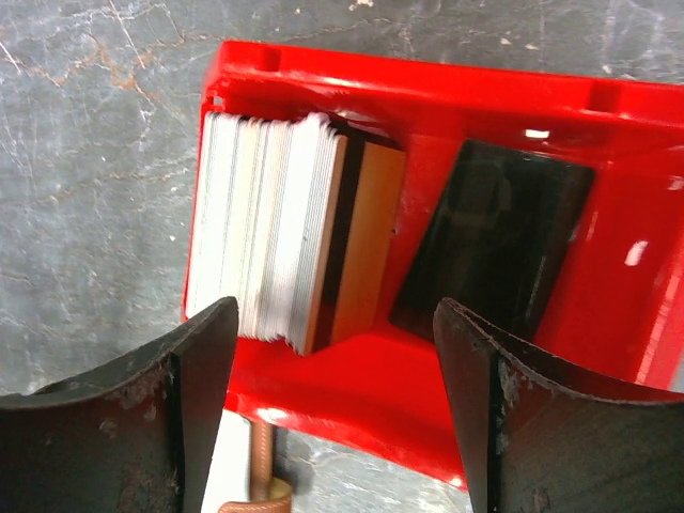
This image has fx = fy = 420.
**Question:** What is the forward (approach-axis) distance from the jaw tips to the credit cards at (x=274, y=235) (inches)?
**Answer:** 1.0 inches

**Question:** How far forward, along the gripper's axis, is the dark card at (x=492, y=241) from the tips of the jaws (inches)?
**Answer:** 1.4 inches

**Question:** From the wrist camera, does the credit cards at (x=274, y=235) show up left or right of the gripper?
**Answer:** left

**Question:** pointing line of jaws within 1 inch of the dark card at (x=492, y=241)
**Answer:** no

